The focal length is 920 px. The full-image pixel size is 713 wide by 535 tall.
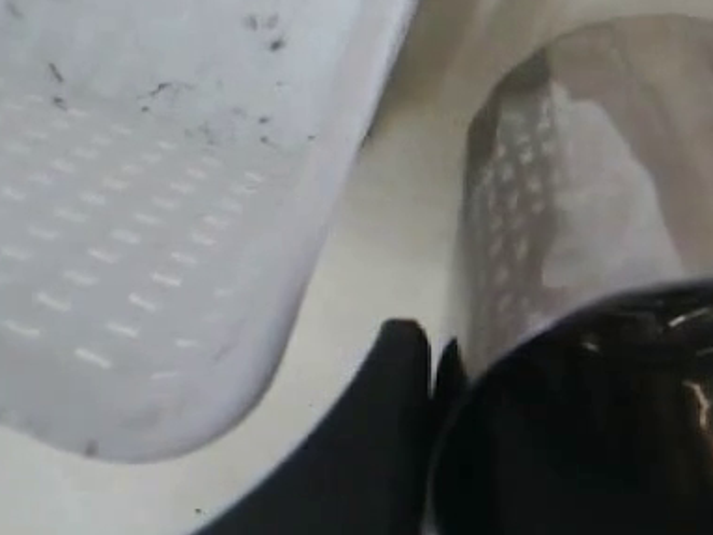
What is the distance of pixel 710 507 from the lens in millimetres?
132

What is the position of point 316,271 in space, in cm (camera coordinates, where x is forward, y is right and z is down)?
(20.1, -0.9, 0.1)

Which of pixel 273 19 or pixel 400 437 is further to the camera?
pixel 273 19

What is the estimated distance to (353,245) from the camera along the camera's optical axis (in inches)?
7.75

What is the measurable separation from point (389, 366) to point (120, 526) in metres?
0.151

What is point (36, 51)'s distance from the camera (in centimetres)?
19.3

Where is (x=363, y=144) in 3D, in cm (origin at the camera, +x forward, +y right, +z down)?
(18.7, 0.1, -2.5)

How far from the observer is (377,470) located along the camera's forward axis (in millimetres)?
82

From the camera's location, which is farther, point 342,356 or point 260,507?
point 342,356

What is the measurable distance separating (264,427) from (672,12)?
127 mm

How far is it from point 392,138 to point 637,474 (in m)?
0.083

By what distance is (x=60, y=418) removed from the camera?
11.0cm

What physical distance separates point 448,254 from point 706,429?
0.069m

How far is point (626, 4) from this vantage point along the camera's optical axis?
169 mm

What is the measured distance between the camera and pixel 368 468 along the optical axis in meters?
0.083

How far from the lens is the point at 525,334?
101 millimetres

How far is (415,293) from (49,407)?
10.0 centimetres

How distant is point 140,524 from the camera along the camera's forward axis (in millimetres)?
231

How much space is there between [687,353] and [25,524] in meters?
0.167

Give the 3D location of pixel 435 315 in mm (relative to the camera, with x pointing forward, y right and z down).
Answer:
(199, 17, 10)

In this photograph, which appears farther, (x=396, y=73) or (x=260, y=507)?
(x=396, y=73)
